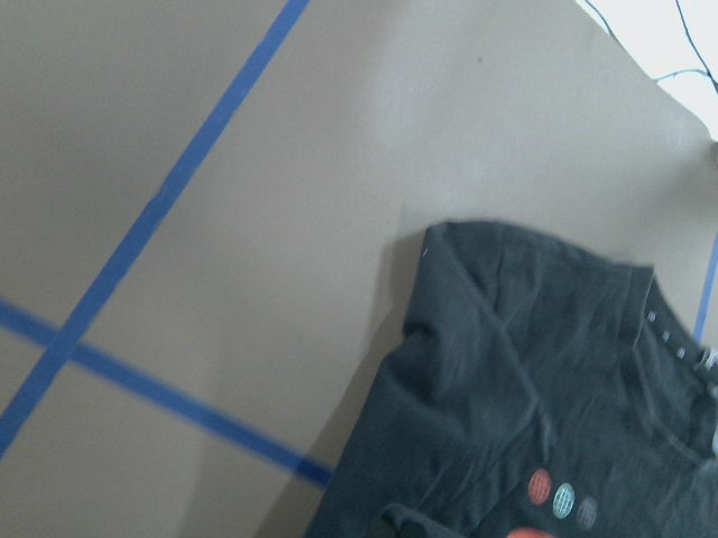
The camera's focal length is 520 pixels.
> Tell me how far into the scene the spot at pixel <550, 240> sits, measured from the camera.
36.8 centimeters
> I want to know how far the spot at pixel <77, 452> is from the spot at pixel <550, 240>.
31.0 centimeters
> I'm wondering how far the spot at pixel <244, 424> is from the spot at pixel <647, 218>.
35.4 centimeters
> Tell me how far into the scene the spot at pixel <138, 345> sits, measured from the camera.
24.5 centimeters
> Which one is farther, camera-wise: the spot at pixel <257, 304> or the spot at pixel <77, 452>?
the spot at pixel <257, 304>
> In this image, which is closer: the spot at pixel <647, 218> or the spot at pixel <244, 424>?
the spot at pixel <244, 424>
> Measure the spot at pixel <138, 345> to the spot at pixel <103, 59>, straight line.
14.2 centimeters
> Can you tell how far the spot at pixel <103, 59> is from the camera?
25.7 centimeters
